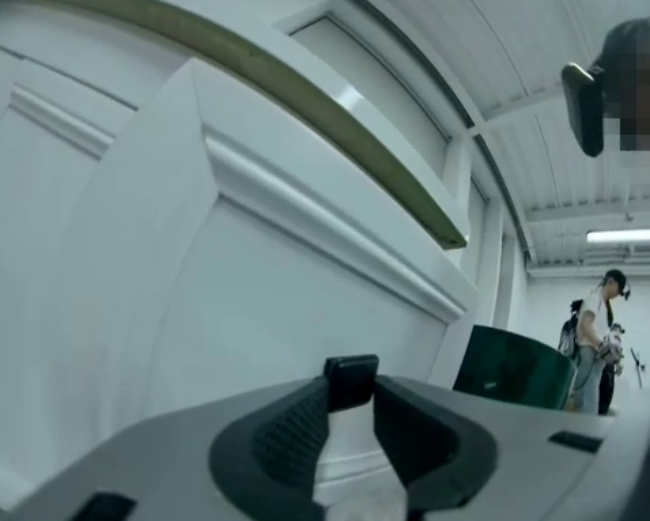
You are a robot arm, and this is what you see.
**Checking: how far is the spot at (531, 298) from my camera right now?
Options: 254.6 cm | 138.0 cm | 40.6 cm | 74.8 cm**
254.6 cm

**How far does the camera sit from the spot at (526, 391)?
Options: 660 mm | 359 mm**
359 mm

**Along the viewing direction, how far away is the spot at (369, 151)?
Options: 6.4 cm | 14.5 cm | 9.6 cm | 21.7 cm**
21.7 cm

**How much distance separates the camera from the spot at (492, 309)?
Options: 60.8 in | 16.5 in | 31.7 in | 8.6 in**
60.8 in

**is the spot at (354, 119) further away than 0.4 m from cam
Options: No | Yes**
No

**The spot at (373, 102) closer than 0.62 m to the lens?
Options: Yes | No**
No

